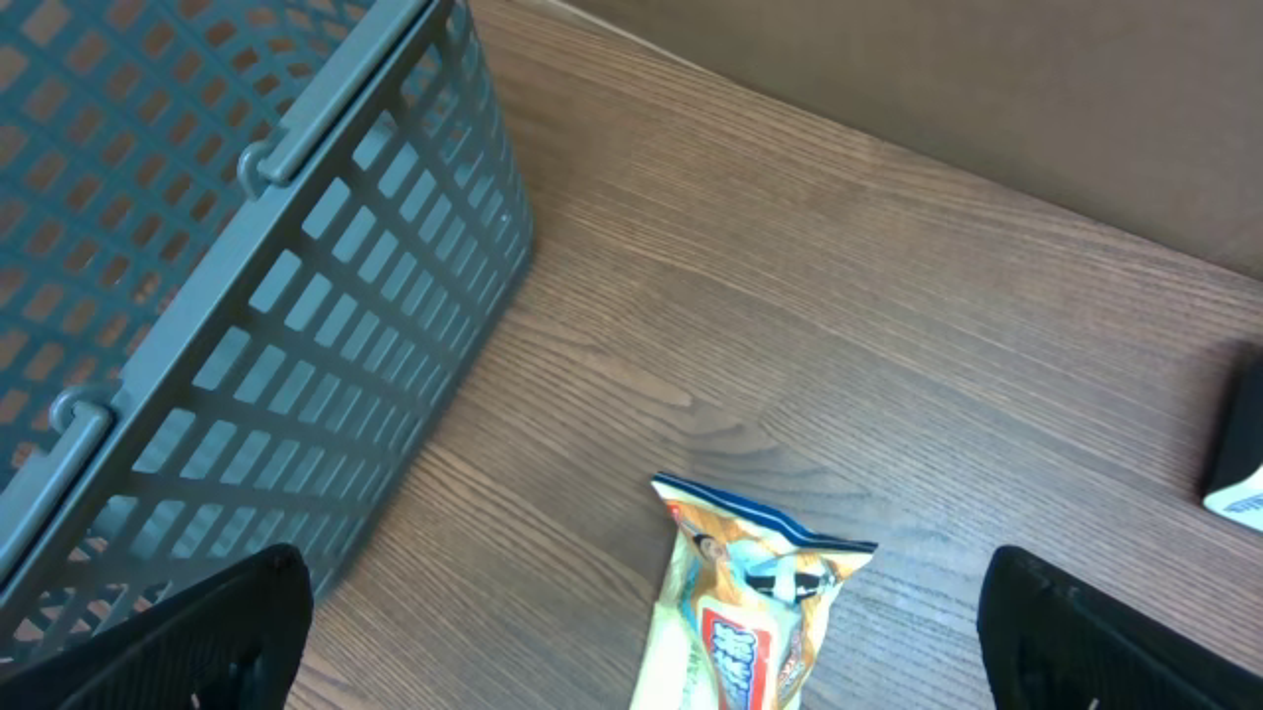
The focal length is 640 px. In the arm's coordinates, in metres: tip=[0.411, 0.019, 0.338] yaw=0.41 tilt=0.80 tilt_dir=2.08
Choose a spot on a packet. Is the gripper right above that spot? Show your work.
Packet: at (756, 570)
Going straight down, the gripper lands at: (686, 584)
Gap right in the picture ≈ 0.045 m
Gap up in the picture ≈ 0.008 m
Picture right, in the arm's axes = (cos(yaw), sin(yaw)) = (cos(0.41), sin(0.41)) = (0.917, 0.399)
Picture up, in the arm's axes = (-sin(yaw), cos(yaw)) = (-0.399, 0.917)
Move = gap right × picture right + gap up × picture up = 0.045 × (0.917, 0.399) + 0.008 × (-0.399, 0.917) = (0.038, 0.025) m
New position = tip + move = (0.411, 0.019) + (0.038, 0.025) = (0.449, 0.044) m
Length of the move = √(0.038² + 0.025²) = 0.045 m
Lined up (within 0.02 m)? 0.045 ≥ 0.02, so no
